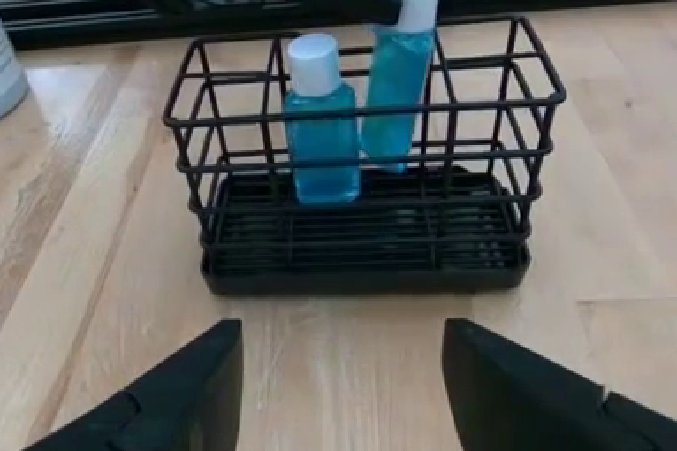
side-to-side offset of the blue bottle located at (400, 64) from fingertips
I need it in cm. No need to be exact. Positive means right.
3
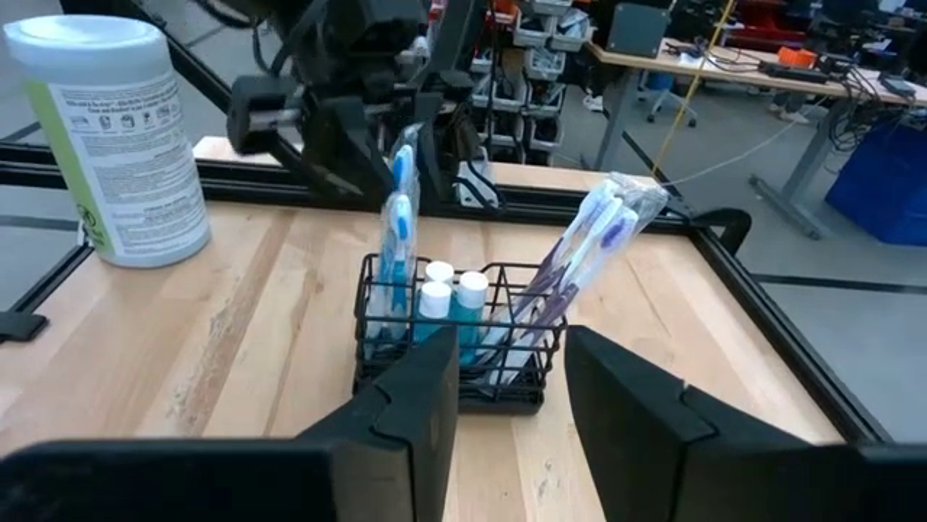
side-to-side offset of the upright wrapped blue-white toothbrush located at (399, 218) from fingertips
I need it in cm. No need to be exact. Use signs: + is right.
-5
